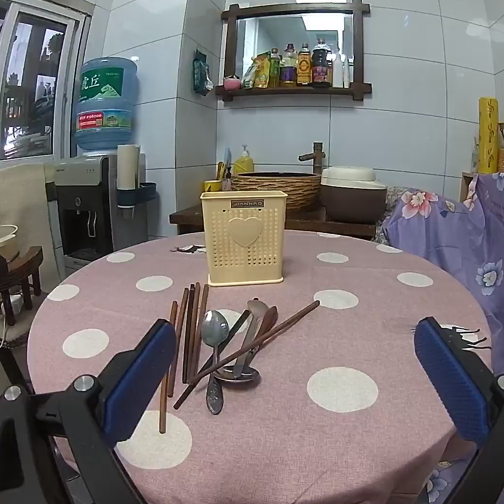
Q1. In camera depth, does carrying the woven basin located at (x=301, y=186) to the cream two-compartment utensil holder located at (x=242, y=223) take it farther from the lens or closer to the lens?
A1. closer

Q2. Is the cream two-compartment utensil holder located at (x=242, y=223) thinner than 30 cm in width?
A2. yes

